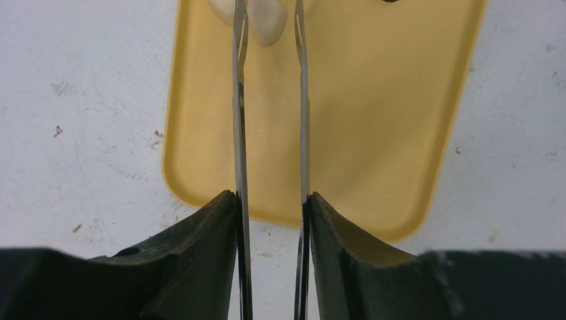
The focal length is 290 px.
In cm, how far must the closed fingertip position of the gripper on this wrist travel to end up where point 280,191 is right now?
9.9

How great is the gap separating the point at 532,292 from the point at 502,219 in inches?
10.37

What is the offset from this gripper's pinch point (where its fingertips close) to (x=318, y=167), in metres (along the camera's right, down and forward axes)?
(0.036, -0.014, 0.092)

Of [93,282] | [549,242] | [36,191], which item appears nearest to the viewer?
[93,282]

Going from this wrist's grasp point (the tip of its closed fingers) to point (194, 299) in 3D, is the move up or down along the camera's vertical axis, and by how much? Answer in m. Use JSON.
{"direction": "down", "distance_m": 0.020}

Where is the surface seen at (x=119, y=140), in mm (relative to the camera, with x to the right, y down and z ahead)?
(-143, -21, 254)

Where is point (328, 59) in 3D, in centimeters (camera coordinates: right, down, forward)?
(3.7, -8.2, 22.6)

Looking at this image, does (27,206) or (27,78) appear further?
(27,206)

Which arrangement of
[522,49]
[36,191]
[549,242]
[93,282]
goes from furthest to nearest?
1. [36,191]
2. [549,242]
3. [522,49]
4. [93,282]

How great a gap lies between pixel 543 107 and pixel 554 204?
0.080 m

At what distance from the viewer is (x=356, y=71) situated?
225 mm

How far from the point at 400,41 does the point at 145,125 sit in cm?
21.9

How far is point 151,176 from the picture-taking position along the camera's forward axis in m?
0.257

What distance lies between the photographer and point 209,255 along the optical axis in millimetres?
93

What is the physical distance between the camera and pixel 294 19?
0.222 m

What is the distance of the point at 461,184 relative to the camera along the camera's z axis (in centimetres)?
23.6

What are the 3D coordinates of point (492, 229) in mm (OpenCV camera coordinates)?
(177, 55, 240)

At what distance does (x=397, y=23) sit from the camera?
0.711 feet

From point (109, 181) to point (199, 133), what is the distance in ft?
0.320

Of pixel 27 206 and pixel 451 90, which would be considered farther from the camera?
pixel 27 206

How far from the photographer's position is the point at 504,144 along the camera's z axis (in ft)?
0.746

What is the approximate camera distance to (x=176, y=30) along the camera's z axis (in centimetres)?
22.2

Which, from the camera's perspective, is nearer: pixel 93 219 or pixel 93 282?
pixel 93 282

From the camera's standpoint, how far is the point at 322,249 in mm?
94

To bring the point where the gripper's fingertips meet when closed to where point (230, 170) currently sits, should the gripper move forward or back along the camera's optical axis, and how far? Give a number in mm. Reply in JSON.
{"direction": "forward", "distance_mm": 98}

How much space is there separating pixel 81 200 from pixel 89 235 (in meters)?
0.035

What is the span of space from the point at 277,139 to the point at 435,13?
0.501 ft
